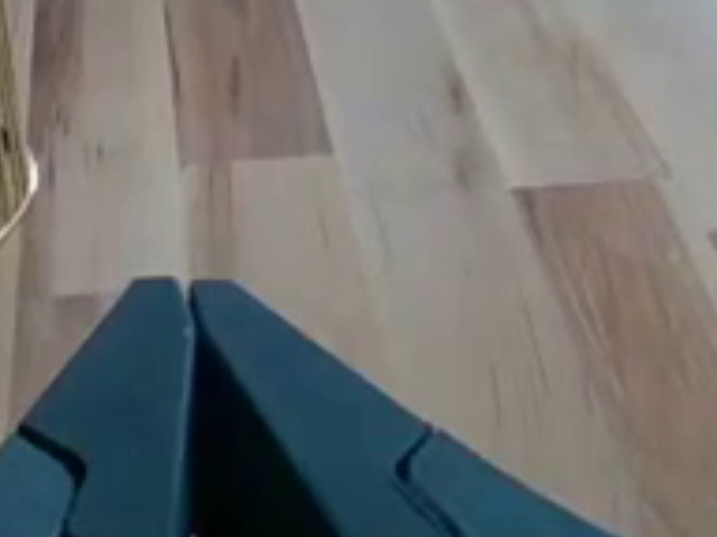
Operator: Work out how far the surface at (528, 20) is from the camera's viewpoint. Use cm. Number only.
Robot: 40.4
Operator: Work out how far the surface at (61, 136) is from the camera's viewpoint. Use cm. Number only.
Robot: 34.7
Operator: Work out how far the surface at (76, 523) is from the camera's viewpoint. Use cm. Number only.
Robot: 6.4
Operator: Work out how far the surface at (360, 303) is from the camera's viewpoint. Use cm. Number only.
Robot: 30.8
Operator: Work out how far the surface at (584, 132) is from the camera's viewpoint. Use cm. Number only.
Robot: 36.3
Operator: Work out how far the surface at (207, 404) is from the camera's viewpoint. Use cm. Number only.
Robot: 8.7
